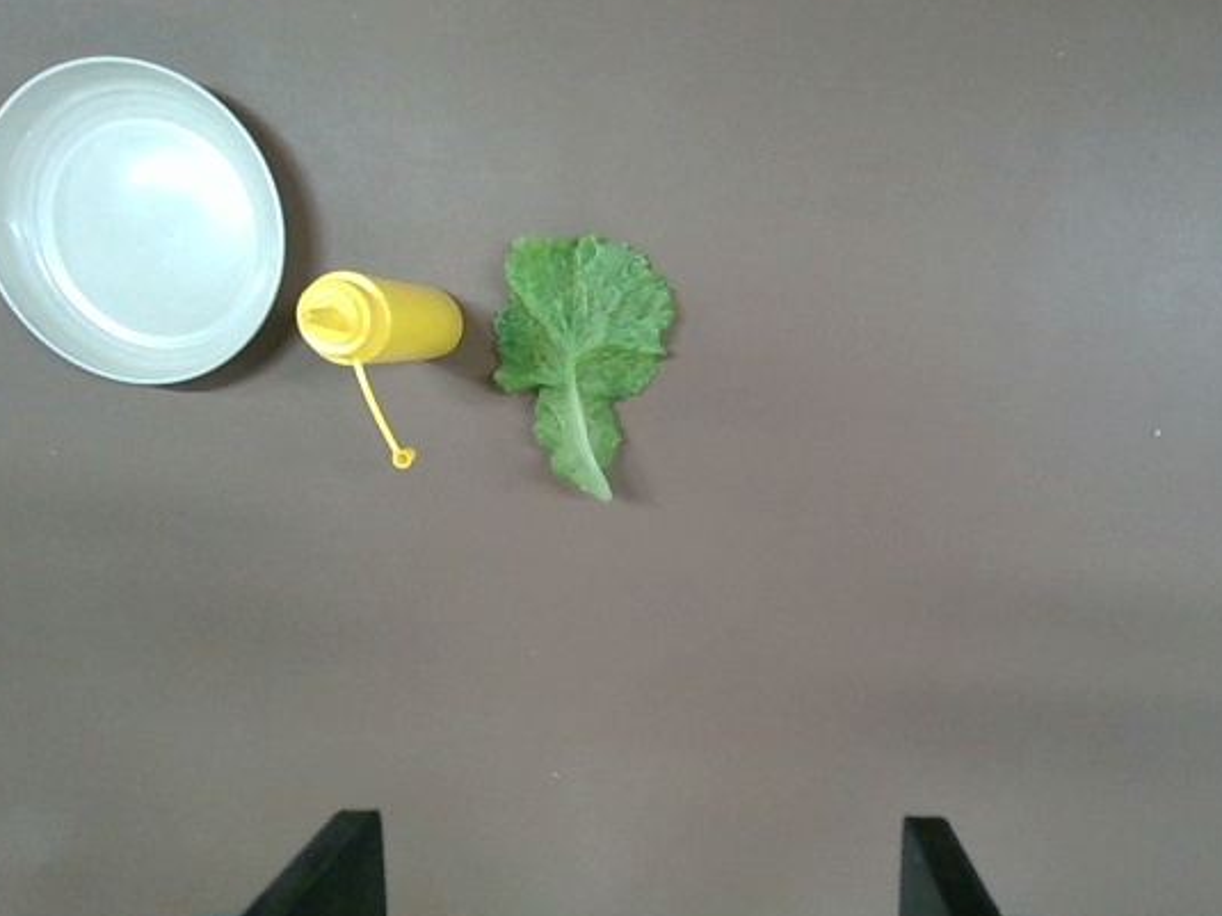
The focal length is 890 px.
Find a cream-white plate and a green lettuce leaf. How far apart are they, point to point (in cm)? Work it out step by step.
Cream-white plate: at (129, 222), depth ≈ 57.9 cm
Green lettuce leaf: at (581, 341), depth ≈ 57.1 cm
Difference across the image ≈ 31.2 cm
Depth difference = 57.9 − 57.1 = 0.8 cm
Straight-line distance = √(difference across the image² + depth difference²) = √(31.2² + 0.8²) = 31.2 cm
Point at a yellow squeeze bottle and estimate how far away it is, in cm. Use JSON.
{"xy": [382, 320], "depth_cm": 46.0}
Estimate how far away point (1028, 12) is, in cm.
54.2
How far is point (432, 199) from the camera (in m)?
0.577
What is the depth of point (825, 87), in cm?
55.5
